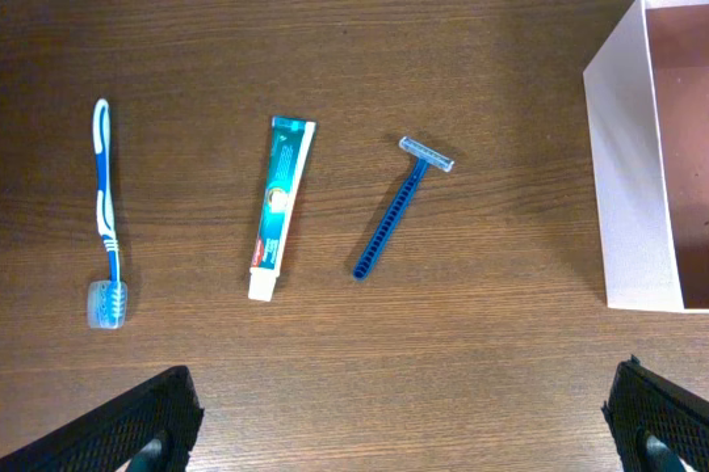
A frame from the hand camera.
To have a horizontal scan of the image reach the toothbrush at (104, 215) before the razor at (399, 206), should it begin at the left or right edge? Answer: left
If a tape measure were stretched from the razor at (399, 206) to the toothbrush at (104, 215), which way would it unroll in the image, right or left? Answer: left
